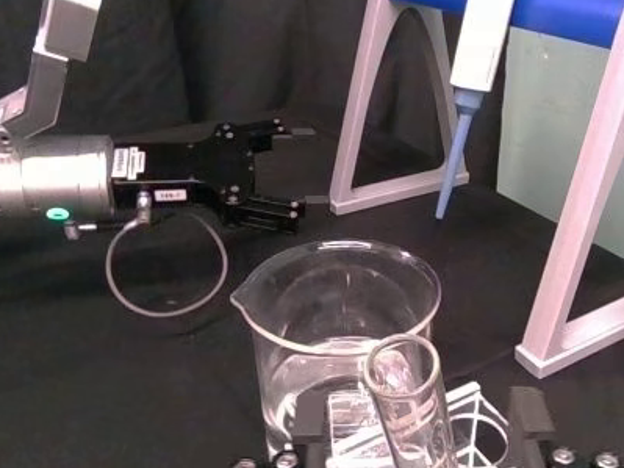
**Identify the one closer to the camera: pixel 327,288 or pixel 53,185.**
Pixel 327,288

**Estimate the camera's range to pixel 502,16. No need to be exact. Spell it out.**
Forty centimetres

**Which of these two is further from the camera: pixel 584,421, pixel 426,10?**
Pixel 426,10

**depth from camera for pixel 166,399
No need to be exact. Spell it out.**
Forty-one centimetres

